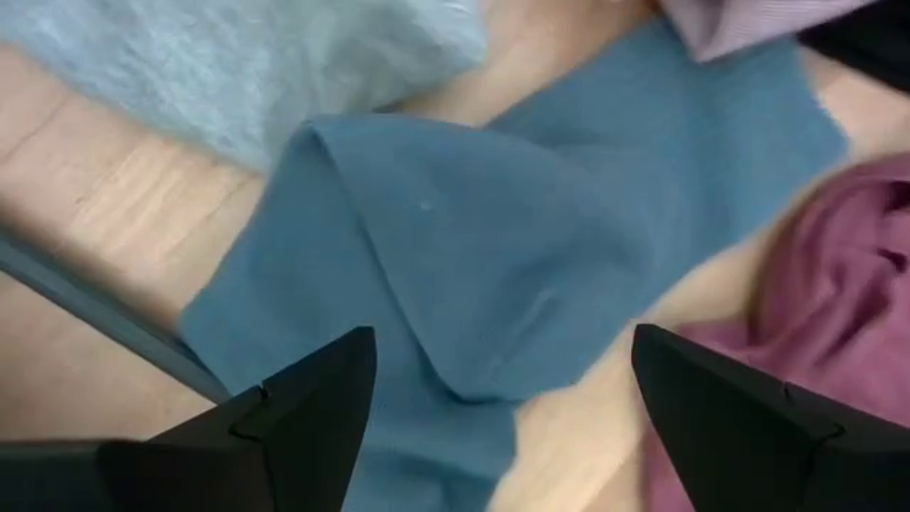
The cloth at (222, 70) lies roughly 9 centimetres from the fingertips.
